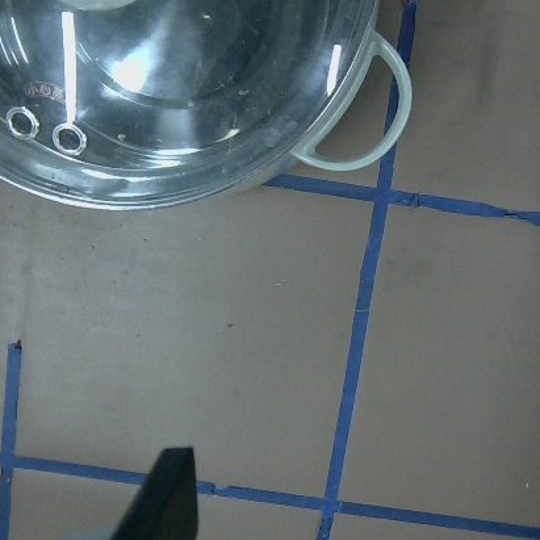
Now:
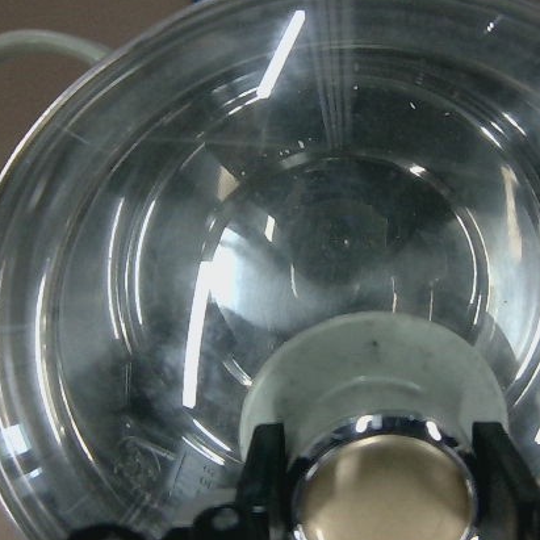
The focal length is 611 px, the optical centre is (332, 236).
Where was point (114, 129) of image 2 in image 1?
out of view
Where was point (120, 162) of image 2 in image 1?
out of view
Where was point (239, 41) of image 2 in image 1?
out of view
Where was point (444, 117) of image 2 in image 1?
out of view
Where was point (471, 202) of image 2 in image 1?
out of view
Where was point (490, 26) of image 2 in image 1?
out of view
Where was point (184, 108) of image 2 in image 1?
out of view
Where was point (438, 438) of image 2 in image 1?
out of view
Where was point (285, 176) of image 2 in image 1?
out of view
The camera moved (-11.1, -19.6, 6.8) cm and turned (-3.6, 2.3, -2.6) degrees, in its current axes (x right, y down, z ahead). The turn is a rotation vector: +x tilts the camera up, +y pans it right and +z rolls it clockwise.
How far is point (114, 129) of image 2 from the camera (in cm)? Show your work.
In image 1: out of view, so can't triangulate
Depth ≈ 19.1 cm
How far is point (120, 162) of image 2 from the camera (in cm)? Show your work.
In image 1: out of view, so can't triangulate
Depth ≈ 20.2 cm
